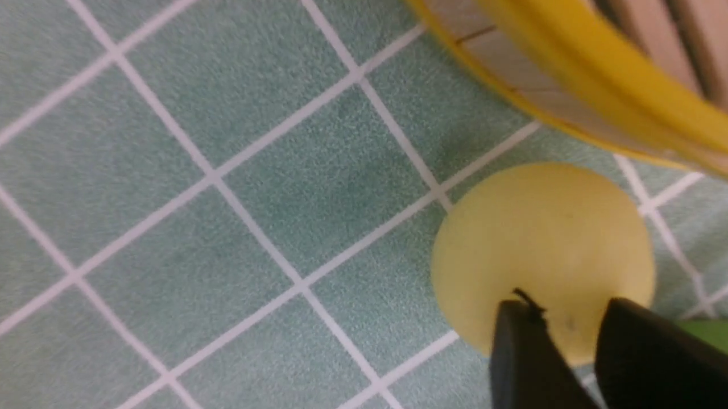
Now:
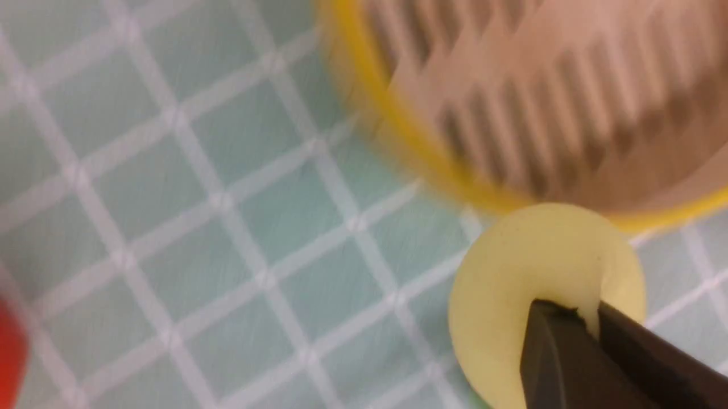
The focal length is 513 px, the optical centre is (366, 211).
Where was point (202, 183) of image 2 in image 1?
[175, 157]
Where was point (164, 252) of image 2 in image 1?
[134, 271]
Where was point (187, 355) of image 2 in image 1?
out of view
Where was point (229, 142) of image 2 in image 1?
[208, 81]
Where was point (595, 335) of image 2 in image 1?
on the gripper
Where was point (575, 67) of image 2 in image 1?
out of view
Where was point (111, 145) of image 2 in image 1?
[14, 107]
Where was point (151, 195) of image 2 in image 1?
[96, 184]
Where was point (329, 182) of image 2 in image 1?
[384, 133]
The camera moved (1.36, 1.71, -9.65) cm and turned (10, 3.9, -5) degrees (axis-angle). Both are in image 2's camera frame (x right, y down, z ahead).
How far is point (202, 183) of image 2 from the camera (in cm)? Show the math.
Match in image 1: (175, 157)
Lens distortion: small
With the camera's turn undone = (175, 157) rotated by (-10, -3.9, 5) degrees = (137, 228)
Shift in x = 137 - 202 = -65 px
Pixels from centre = 137 - 366 = -229 px
Depth = (focal length × move right - pixels from centre × move ahead) / shift = (513 × 1.36 - (-229) × (-9.65)) / (-65) = (697.68 - 2209.85) / (-65) = -1512.17 / (-65) = 23.3 cm
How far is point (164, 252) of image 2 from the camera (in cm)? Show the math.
Match in image 1: (134, 271)
Lens distortion: small
With the camera's turn undone = (134, 271) rotated by (-10, -3.9, 5) degrees = (73, 344)
Shift in y = 344 - 252 = 92 px
Pixels from centre = 344 - 211 = 133 px
Depth = (focal length × move down - pixels from centre × move ahead) / shift = (513 × 1.71 - 133 × (-9.65)) / 92 = (877.23 - (-1283.45)) / 92 = 2160.68 / 92 = 23.5 cm
